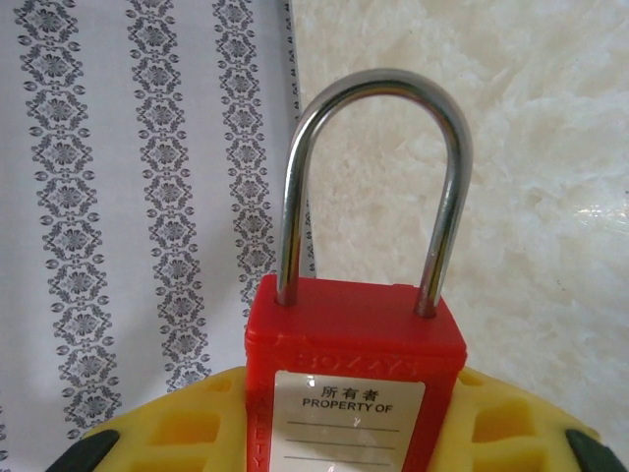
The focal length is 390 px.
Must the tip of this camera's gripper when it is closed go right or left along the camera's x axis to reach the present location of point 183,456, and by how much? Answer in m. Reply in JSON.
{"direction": "left", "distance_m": 0.021}

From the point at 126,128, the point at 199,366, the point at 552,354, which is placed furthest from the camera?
the point at 199,366

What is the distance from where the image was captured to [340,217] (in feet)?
1.816

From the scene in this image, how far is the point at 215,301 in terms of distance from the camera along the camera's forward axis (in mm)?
634

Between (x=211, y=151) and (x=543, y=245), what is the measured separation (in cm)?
50.3

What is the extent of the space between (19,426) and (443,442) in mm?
639

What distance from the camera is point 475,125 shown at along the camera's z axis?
34.6cm

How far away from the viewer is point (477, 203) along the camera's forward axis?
353 millimetres

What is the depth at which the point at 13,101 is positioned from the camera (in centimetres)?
50.2

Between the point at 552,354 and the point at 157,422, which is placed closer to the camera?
the point at 157,422

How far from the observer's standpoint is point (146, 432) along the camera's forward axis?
0.063m

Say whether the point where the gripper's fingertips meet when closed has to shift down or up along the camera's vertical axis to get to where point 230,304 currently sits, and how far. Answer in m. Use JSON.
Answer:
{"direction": "down", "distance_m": 0.072}

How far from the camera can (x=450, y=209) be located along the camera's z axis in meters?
0.070

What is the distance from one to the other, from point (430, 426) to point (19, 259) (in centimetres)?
59.6

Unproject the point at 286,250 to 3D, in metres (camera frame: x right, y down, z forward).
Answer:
(-0.005, 0.002, 0.071)

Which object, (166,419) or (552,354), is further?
(552,354)

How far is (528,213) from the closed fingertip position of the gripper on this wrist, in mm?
285

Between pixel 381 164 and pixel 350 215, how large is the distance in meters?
0.094

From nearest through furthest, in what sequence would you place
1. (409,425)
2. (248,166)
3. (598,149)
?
(409,425)
(598,149)
(248,166)

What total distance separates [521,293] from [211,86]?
0.549m

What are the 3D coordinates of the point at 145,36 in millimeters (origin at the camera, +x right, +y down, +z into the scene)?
(-257, -309, 582)

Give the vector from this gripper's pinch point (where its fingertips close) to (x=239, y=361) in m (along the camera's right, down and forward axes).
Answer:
(-0.128, 0.170, 0.559)

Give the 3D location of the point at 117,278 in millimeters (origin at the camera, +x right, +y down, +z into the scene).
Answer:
(-289, 56, 562)

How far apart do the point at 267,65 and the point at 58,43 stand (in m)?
0.313

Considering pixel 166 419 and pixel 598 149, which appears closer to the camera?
pixel 166 419

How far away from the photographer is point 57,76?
526mm

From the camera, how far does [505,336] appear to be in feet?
1.120
